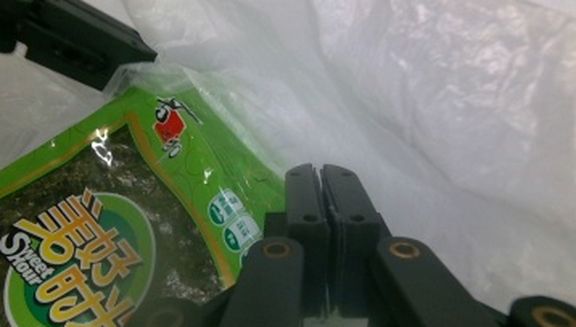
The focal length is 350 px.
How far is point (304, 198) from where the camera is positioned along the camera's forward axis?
0.269ft

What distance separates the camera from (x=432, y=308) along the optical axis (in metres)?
0.052

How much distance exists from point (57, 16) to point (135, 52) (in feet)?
0.085

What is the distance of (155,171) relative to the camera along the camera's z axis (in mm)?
108

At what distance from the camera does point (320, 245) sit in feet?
0.243

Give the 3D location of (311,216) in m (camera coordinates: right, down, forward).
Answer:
(0.005, 0.012, 0.076)

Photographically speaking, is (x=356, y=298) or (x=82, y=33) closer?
(x=356, y=298)

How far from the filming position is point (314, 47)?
0.523ft

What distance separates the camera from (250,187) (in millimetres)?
101

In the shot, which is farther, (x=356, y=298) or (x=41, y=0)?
(x=41, y=0)

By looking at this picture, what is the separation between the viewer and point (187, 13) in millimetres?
175

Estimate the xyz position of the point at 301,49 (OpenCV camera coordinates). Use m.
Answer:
(0.006, -0.052, 0.161)

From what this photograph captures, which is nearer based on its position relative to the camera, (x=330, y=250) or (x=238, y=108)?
(x=330, y=250)

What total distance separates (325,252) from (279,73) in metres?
0.100

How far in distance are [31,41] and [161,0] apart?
3.09 inches

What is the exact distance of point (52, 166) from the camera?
13.0cm

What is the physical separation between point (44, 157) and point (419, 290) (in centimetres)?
13.8
